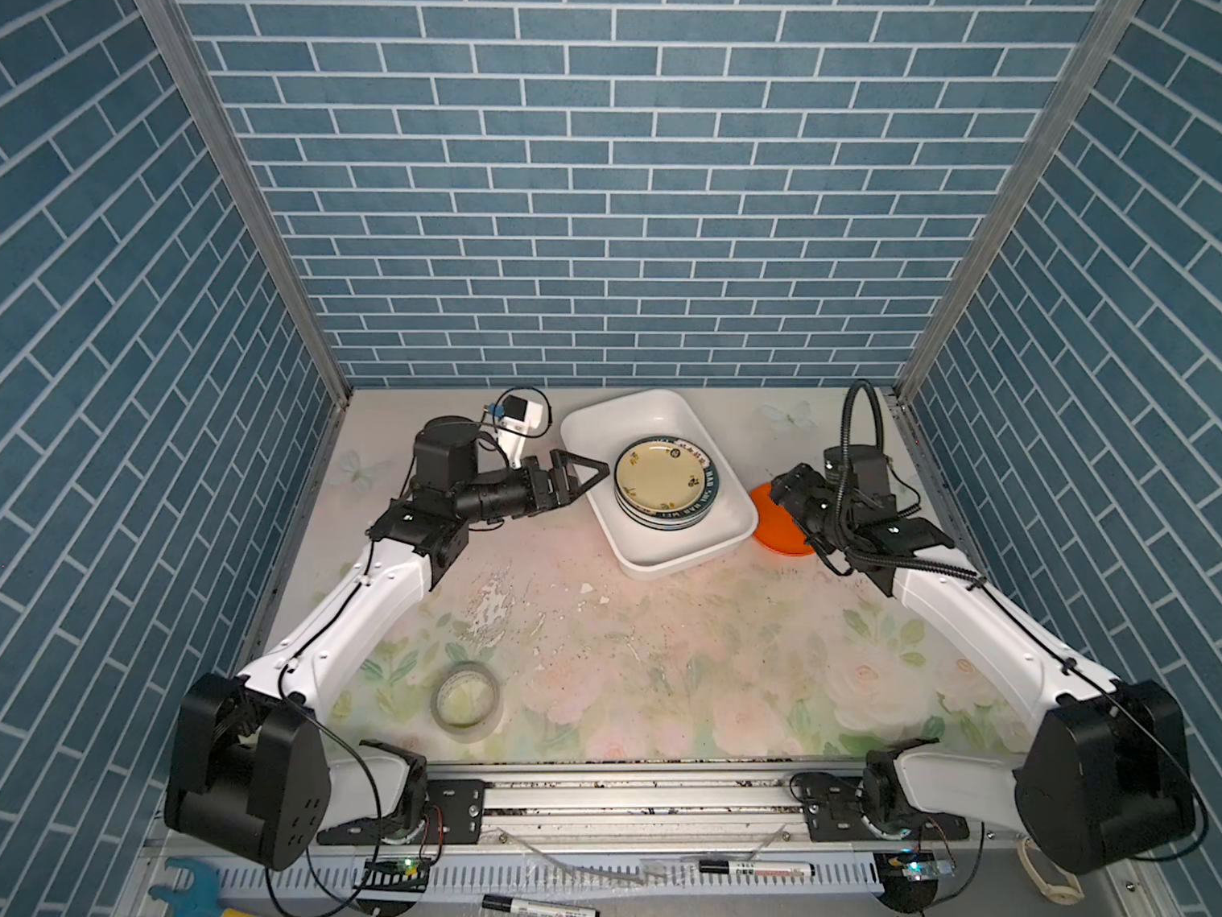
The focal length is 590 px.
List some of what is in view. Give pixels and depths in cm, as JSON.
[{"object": "blue wrench tool", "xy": [203, 898], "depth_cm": 68.7}, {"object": "clear tape roll", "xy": [467, 699], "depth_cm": 84.7}]
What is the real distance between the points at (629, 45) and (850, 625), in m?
0.897
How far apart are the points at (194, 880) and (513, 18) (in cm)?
113.5
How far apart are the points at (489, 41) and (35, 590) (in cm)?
82.9
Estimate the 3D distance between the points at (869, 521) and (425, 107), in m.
0.821
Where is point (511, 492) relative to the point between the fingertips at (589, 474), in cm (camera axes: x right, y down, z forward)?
-8.9, 1.7, -7.6
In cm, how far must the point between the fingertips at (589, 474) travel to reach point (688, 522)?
30.0
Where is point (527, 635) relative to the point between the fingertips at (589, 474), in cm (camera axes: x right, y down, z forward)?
-9.8, 25.5, 14.5
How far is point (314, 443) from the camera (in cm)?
119.8
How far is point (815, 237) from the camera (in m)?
1.020
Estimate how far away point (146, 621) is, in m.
0.737
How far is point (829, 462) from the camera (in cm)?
67.7
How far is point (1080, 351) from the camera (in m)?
0.827
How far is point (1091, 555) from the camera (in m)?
0.803
